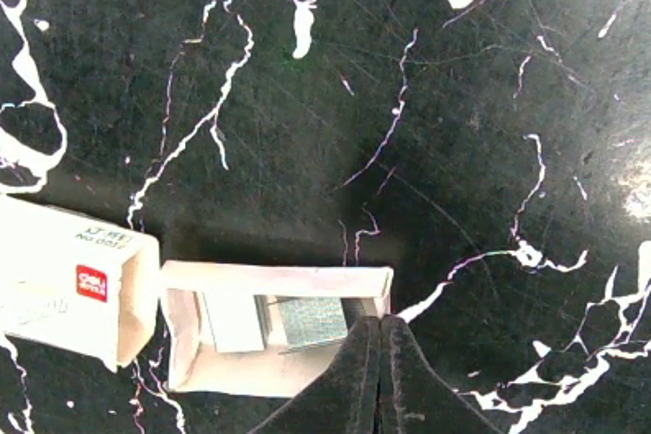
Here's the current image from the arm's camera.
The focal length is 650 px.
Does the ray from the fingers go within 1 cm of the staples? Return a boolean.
False
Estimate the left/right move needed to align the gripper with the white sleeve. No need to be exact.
Left by 8 cm
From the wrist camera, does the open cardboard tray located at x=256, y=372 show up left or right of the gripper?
Left
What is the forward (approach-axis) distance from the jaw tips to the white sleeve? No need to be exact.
1 cm
